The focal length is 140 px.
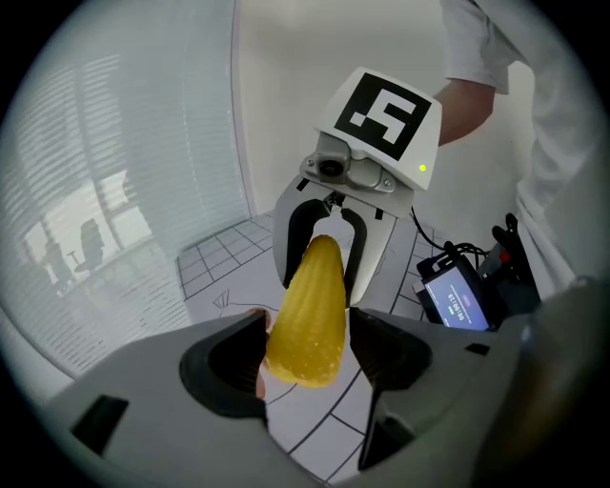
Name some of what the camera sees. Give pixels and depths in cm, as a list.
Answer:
- corn cob [308,314]: 8.2 cm

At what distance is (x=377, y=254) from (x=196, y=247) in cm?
49.1

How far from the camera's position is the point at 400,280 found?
0.242m

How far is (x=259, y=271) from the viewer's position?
297mm

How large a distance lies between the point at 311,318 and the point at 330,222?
41.0cm

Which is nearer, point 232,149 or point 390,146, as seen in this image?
point 390,146

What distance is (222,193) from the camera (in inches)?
17.31

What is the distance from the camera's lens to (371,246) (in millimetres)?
124

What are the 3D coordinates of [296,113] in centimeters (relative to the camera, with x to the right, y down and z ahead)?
(-4.2, -56.5, 51.0)

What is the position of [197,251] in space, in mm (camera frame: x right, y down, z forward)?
(-327, 28, 373)

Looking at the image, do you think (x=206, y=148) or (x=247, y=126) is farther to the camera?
(x=247, y=126)

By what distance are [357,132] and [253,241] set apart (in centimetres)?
36.8

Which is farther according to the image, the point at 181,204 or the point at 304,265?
the point at 181,204

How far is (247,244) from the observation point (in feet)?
1.265

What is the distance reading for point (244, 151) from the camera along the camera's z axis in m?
0.433

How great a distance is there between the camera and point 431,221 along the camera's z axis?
0.394 m

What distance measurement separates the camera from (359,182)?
0.114m

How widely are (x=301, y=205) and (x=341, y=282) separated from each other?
0.270 ft
